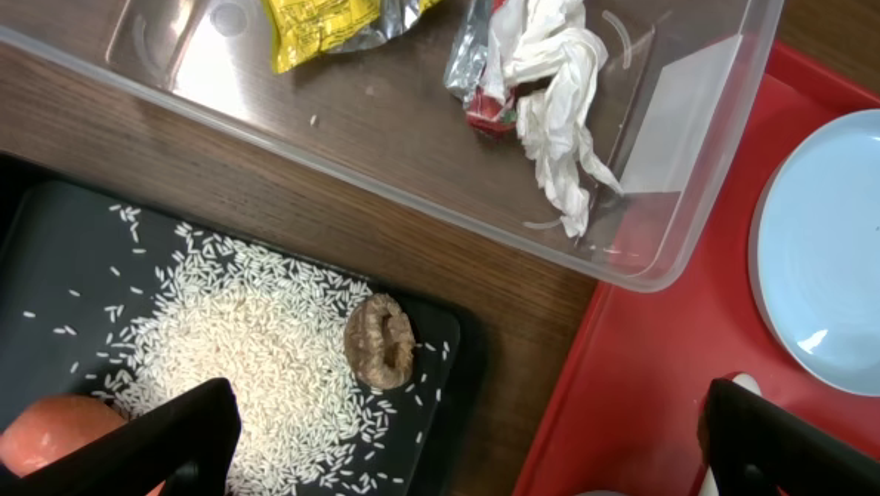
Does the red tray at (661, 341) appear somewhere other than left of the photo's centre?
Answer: Yes
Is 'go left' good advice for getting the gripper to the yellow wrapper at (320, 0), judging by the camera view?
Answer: Yes
